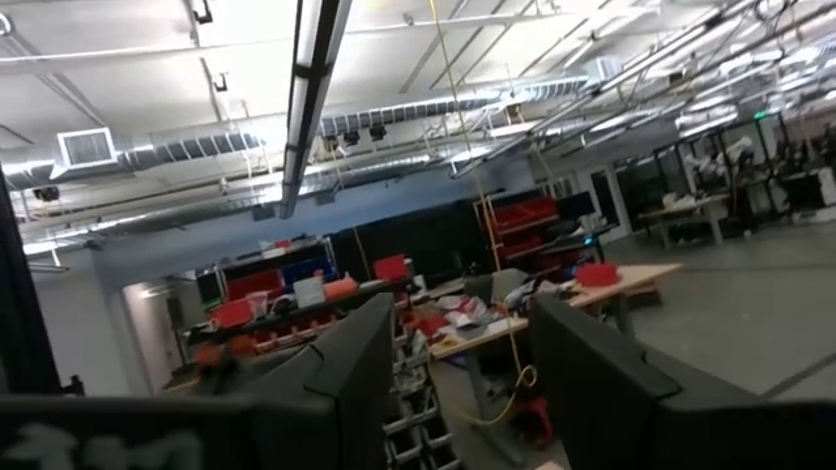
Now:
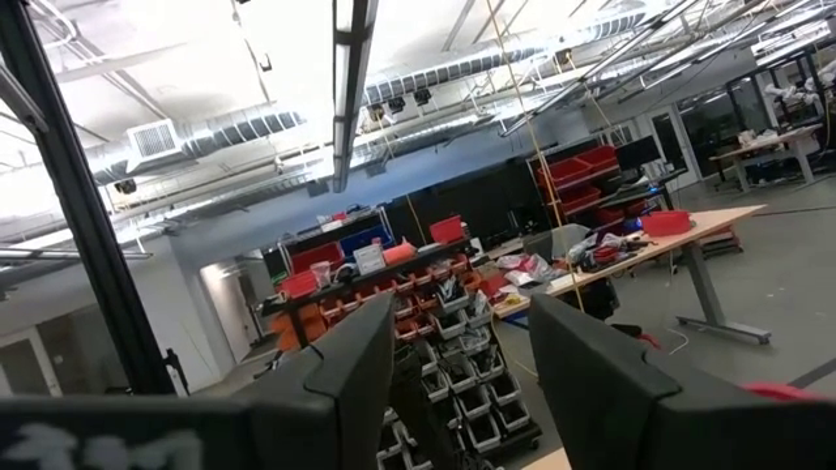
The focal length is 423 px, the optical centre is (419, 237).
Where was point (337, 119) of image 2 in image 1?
[289, 147]
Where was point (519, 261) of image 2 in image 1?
[459, 303]
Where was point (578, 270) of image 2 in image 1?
[514, 315]
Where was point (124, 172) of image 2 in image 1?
[47, 179]
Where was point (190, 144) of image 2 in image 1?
[128, 156]
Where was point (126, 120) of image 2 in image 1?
[57, 124]
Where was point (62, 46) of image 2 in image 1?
out of view
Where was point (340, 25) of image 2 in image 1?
[300, 60]
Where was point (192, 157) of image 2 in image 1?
[129, 169]
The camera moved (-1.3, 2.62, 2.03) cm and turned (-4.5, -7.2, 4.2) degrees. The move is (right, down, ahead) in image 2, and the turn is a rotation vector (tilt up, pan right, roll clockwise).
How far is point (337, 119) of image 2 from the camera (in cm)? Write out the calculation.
Match in image 1: (289, 147)
Lens distortion: small
Corrected for the turn = (289, 147) rotated by (4.5, 7.2, -4.2) degrees = (336, 123)
Parallax in y = 123 - 119 = 4 px, too small to triangulate
Depth by eye ≈ 310.6 cm
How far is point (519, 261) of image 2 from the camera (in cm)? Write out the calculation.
Match in image 1: (459, 303)
Lens distortion: small
Corrected for the turn = (459, 303) rotated by (4.5, 7.2, -4.2) degrees = (517, 265)
Parallax in y = 265 - 261 = 4 px, too small to triangulate
Depth by eye ≈ 274.3 cm
